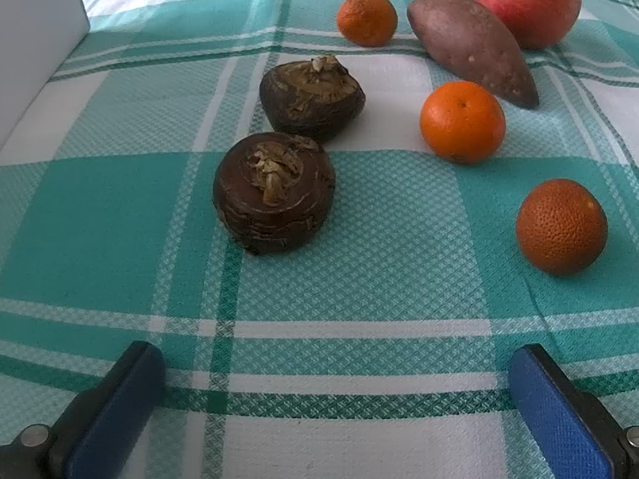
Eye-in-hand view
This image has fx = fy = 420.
(1) If a push sent the sweet potato sliding away from the small mandarin at pixel <367, 17>, which direction would it head from the camera's viewpoint, left or right?
Solution: Right
(2) To widen the gap between the sweet potato and the small mandarin at pixel <367, 17> by moving only the sweet potato, should it be shoved right or left in the image?
Solution: Right
(3) If the gripper ignored the item closer to the image's top edge, which of the sweet potato or the rough-skinned mandarin at pixel <561, 225> would it pick?
Solution: The rough-skinned mandarin
(4) To grab the brighter mandarin at pixel <461, 121>, should the gripper move toward the right or left side of the image?
Solution: Right
(5) If the frame were rotated by two half-turns, where would the rough-skinned mandarin at pixel <561, 225> sit relative to the brighter mandarin at pixel <461, 121>, left or right?
Solution: Right
